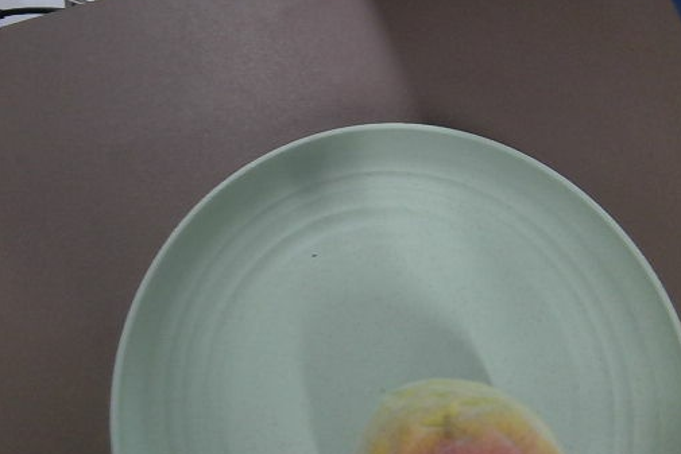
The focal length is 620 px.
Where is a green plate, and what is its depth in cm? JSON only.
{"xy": [312, 302], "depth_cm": 27.3}
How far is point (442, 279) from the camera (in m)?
0.276
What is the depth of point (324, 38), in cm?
30.7
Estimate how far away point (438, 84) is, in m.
0.303
